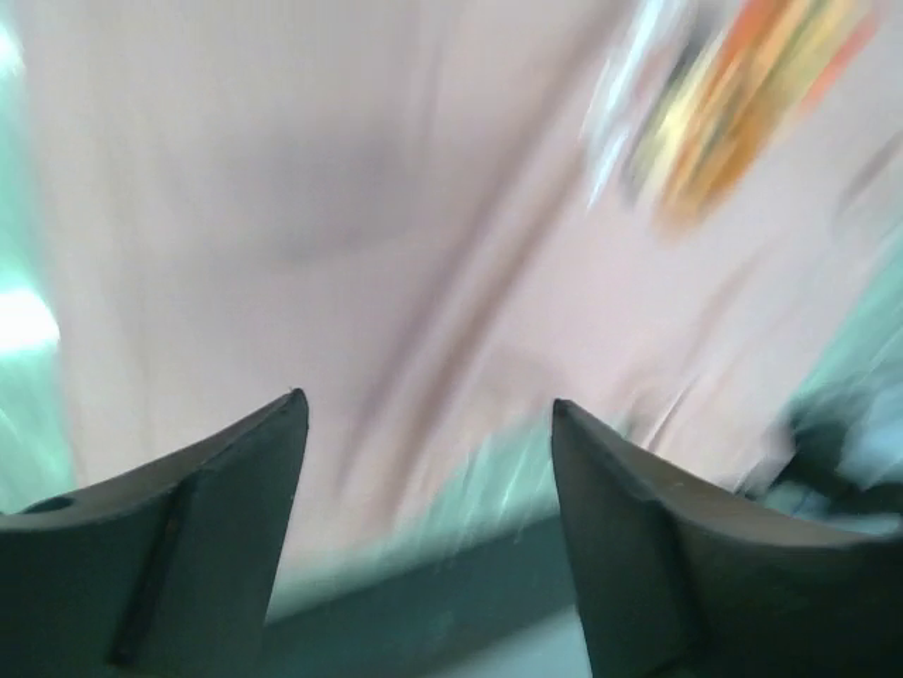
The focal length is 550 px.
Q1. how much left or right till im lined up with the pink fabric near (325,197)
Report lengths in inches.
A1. left 2.1

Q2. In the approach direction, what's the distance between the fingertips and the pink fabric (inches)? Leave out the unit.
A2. 5.2

